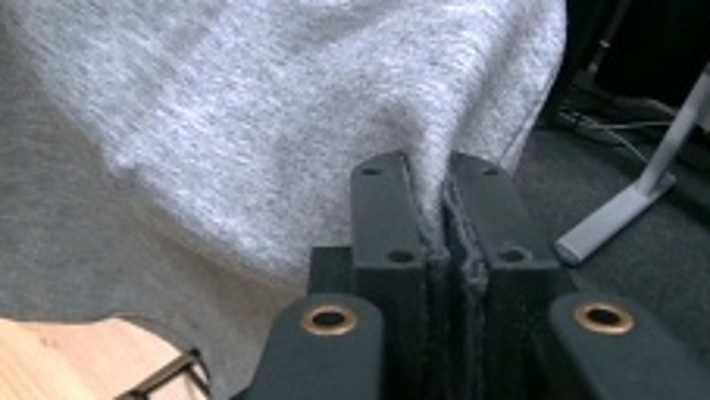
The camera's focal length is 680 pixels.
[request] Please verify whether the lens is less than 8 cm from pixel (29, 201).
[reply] no
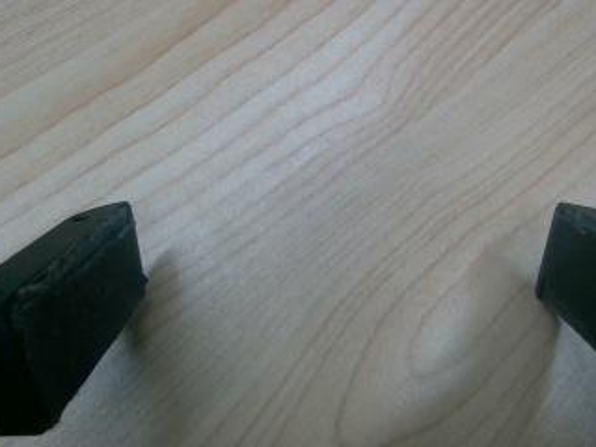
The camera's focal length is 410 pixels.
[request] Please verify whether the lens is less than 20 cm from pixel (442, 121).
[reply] yes
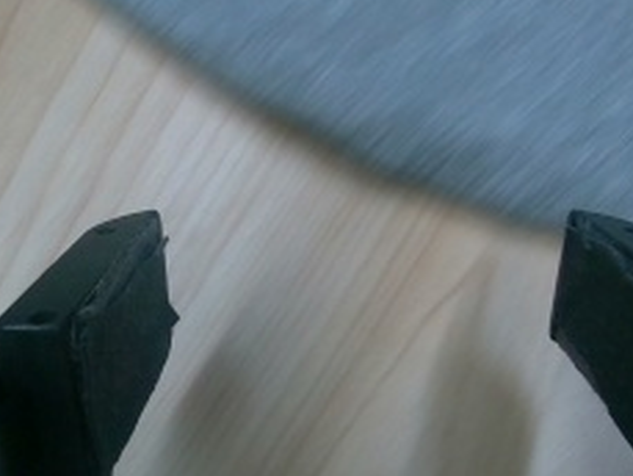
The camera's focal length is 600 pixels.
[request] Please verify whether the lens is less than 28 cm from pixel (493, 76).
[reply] yes
